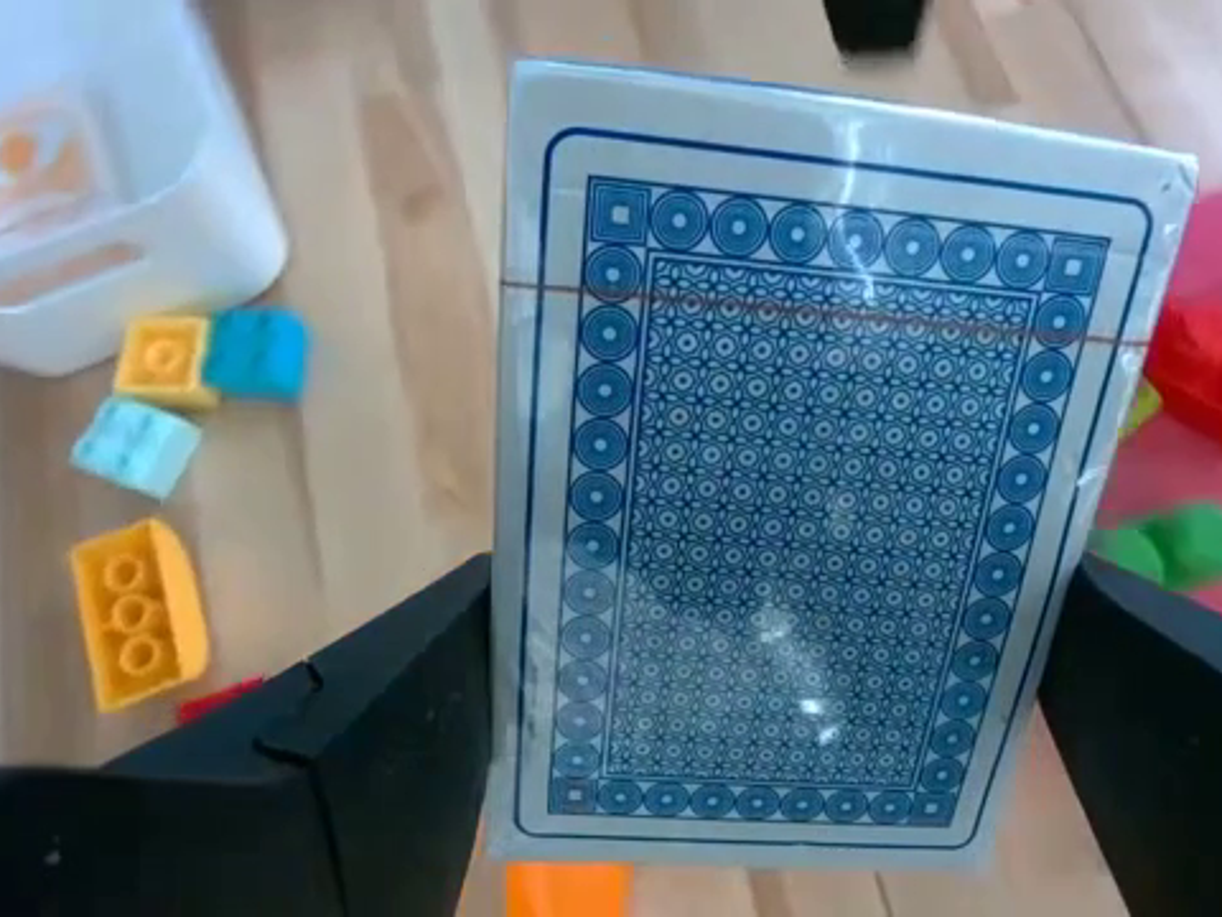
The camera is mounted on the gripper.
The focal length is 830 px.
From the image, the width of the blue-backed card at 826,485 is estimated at 6.4 cm.
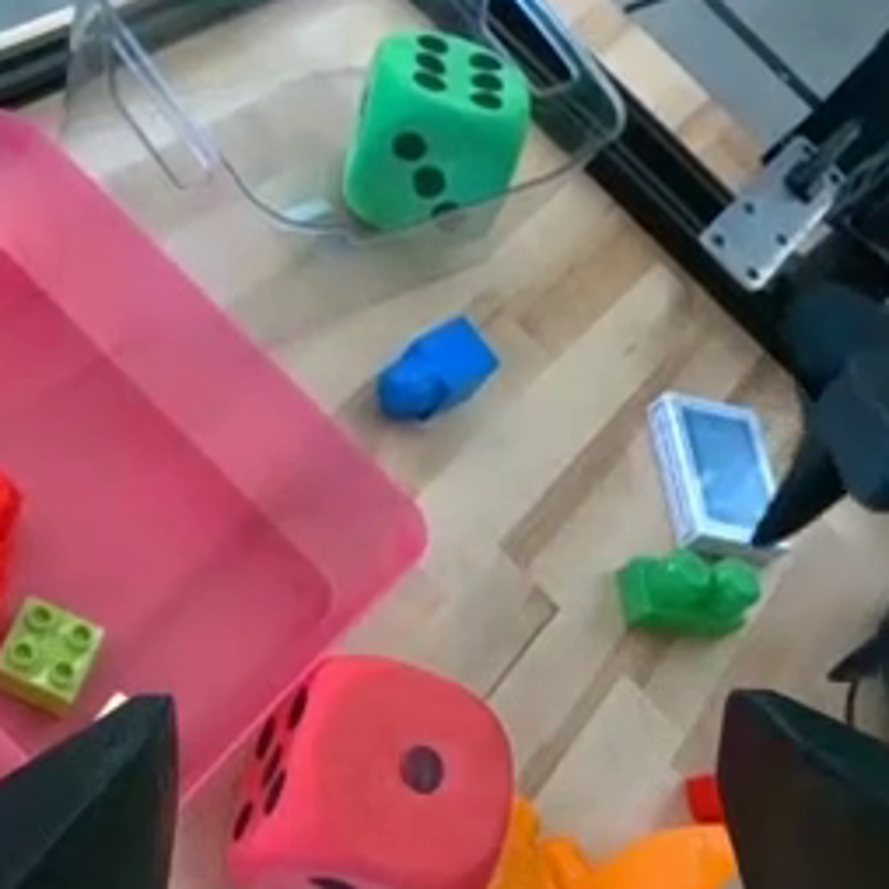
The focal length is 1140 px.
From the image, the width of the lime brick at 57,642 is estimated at 3.0 cm.
